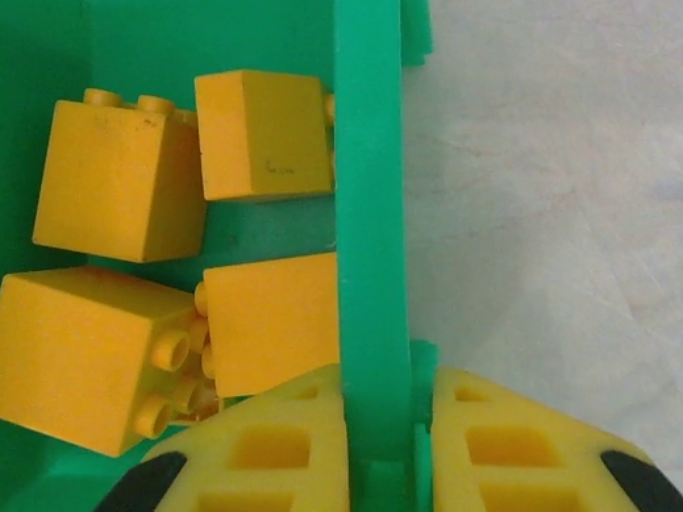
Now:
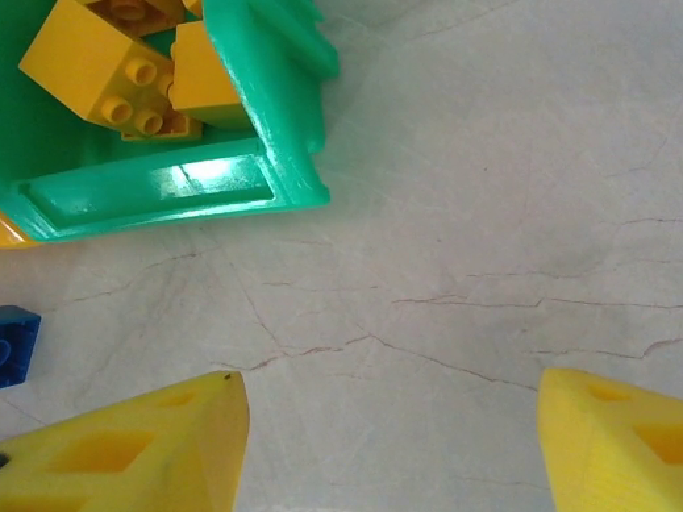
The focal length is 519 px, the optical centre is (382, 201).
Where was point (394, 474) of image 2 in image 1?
out of view
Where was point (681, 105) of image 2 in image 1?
out of view
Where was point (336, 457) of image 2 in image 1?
out of view
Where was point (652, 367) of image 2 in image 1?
out of view
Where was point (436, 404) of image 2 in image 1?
out of view
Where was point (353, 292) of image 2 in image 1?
out of view
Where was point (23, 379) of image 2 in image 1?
out of view
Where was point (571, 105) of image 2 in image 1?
out of view
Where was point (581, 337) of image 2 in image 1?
out of view
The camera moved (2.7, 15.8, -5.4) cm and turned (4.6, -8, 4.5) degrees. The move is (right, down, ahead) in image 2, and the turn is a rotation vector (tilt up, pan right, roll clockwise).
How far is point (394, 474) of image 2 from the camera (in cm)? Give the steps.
In image 1: out of view, so can't triangulate
Estimated depth: about 18.0 cm
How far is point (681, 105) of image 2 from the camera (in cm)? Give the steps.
In image 1: out of view, so can't triangulate
Estimated depth: about 16.3 cm
